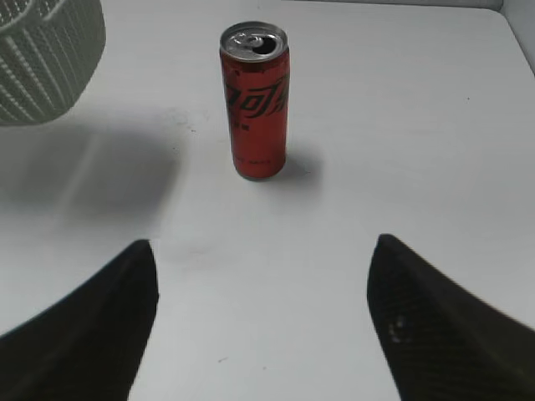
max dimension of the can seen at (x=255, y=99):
14 centimetres
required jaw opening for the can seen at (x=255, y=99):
5 centimetres
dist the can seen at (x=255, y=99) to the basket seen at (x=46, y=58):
15 centimetres
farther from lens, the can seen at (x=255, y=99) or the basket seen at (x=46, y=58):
the can
